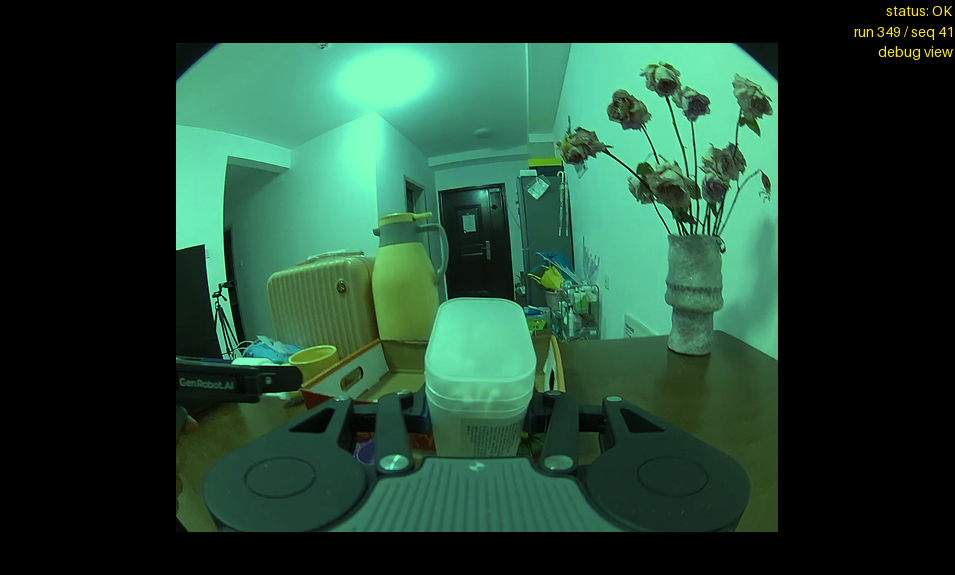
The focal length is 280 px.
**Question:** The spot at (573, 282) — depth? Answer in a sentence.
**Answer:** Measured from the camera, the spot at (573, 282) is 7.5 feet away.

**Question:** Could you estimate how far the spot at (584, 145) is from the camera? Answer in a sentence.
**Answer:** By my estimate, the spot at (584, 145) is 1.1 feet from the camera.

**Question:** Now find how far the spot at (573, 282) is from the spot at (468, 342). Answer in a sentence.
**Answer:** The estimated distance from the spot at (573, 282) to the spot at (468, 342) is 7.7 feet.

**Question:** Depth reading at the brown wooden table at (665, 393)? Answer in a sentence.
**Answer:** The range from the camera to the brown wooden table at (665, 393) is 1.1 feet.

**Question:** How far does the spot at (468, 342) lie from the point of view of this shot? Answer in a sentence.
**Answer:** From where the picture was taken, the spot at (468, 342) is about 0.3 feet away.

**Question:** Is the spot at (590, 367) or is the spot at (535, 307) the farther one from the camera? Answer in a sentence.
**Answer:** Ranking the spot at (590, 367) and the spot at (535, 307) by depth, the farther comes out as the spot at (535, 307).

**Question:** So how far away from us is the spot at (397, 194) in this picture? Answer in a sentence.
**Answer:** Seen from the camera, the spot at (397, 194) lies at a depth of 10.1 feet.

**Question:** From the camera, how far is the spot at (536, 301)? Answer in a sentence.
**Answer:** The camera depth at the spot at (536, 301) is 10.0 feet.

